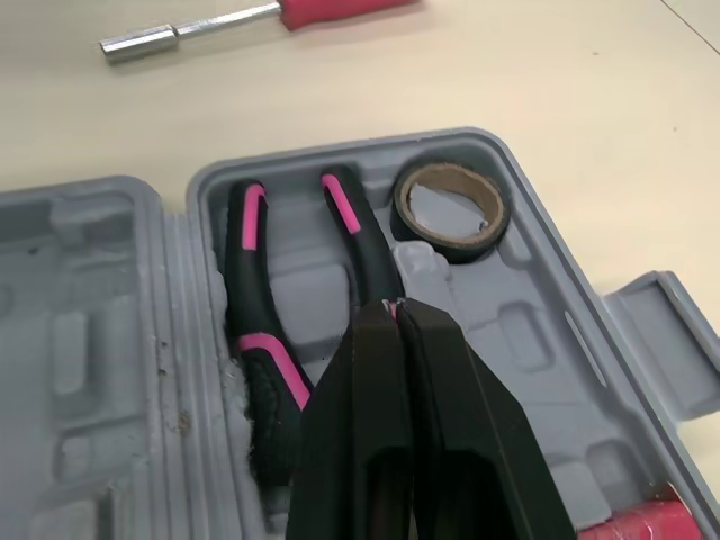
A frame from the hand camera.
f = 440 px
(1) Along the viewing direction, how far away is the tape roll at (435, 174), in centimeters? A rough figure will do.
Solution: 17
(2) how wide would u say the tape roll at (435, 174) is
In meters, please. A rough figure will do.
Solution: 0.04
